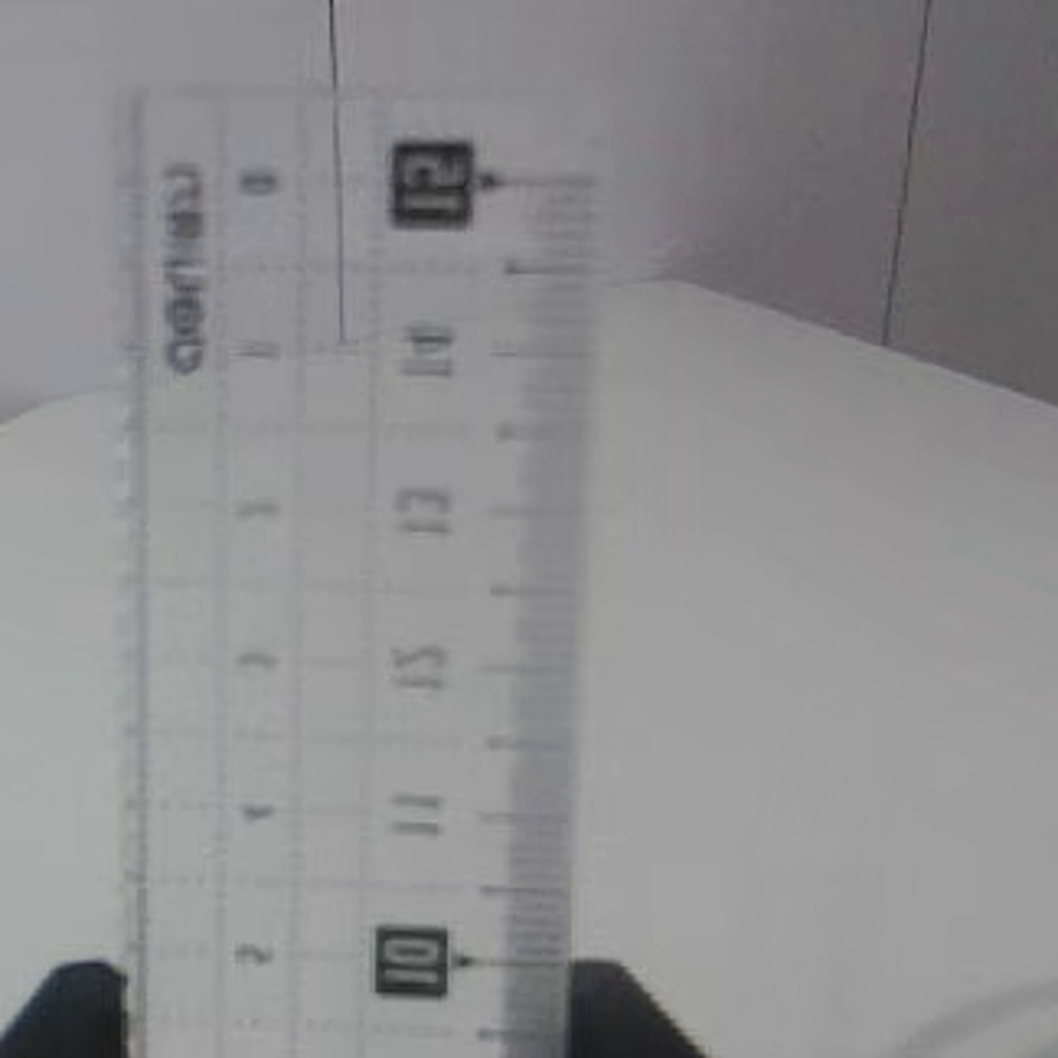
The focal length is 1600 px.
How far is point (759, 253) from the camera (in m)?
0.97
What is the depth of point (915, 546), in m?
0.61
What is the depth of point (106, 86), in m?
0.76
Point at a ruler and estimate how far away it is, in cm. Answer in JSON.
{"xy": [354, 266], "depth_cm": 10.0}
